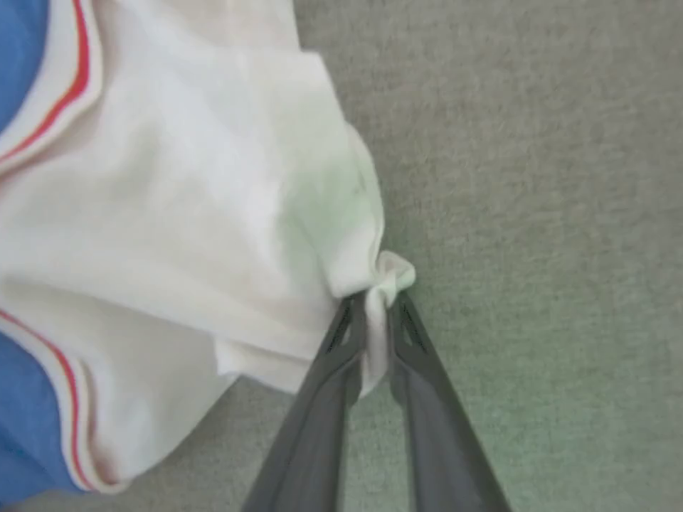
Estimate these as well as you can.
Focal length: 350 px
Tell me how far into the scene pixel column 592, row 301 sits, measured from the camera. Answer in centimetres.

8.4

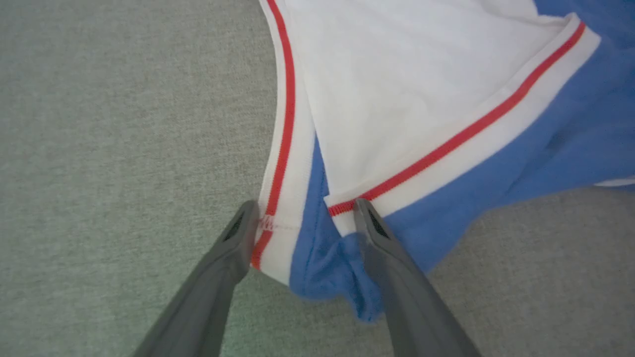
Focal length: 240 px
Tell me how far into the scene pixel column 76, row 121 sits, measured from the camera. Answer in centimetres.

11.5

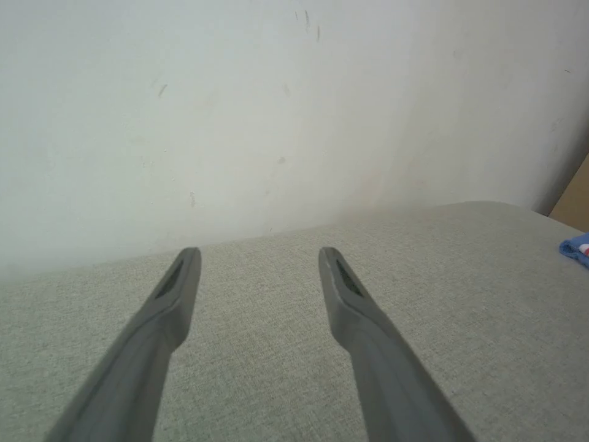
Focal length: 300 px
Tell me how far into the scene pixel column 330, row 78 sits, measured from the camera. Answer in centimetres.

39.0

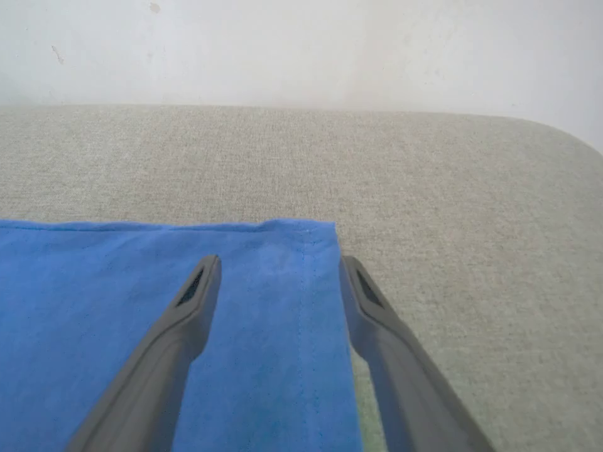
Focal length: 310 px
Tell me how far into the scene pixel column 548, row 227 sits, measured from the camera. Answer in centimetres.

19.3

